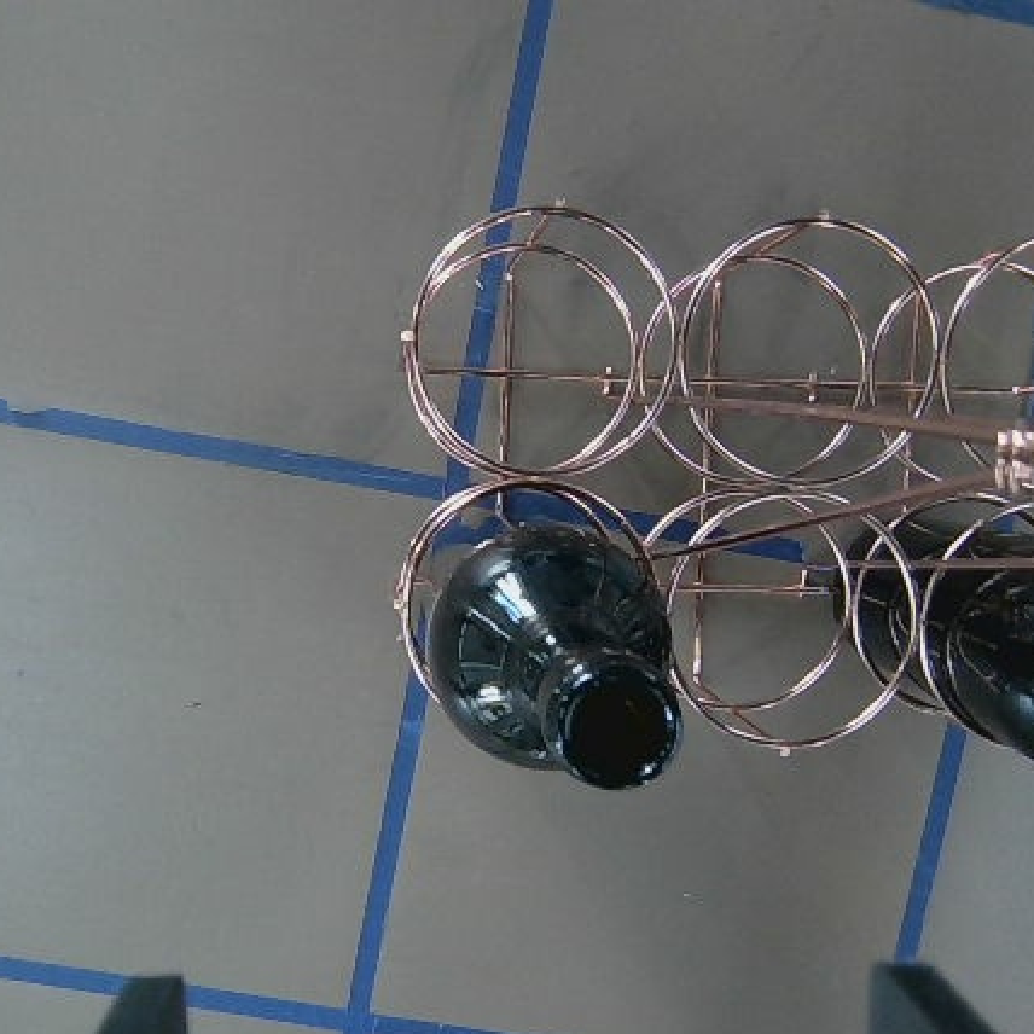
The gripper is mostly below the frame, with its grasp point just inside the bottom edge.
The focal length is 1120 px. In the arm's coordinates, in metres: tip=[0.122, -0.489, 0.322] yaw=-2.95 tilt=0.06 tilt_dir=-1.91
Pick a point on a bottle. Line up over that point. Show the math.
Bottle: pixel (547, 634)
Going straight down, the gripper lands at: (446, 685)
Offset right in the picture ≈ 0.021 m
Offset up in the picture ≈ 0.039 m
Picture right, in the arm's axes = (cos(yaw), sin(yaw)) = (cos(-2.95), sin(-2.95)) = (-0.982, -0.190)
Picture up, in the arm's axes = (-sin(yaw), cos(yaw)) = (0.190, -0.982)
Move = offset right × picture right + offset up × picture up = 0.021 × (-0.982, -0.190) + 0.039 × (0.190, -0.982) = (-0.013, -0.042) m
Goal = tip + move = (0.122, -0.489) + (-0.013, -0.042) = (0.109, -0.531) m
Distance to move = √((-0.013)² + (-0.042)²) = 0.044 m
Lined up before moving (within 0.02 m)? 0.044 ≥ 0.02, so no
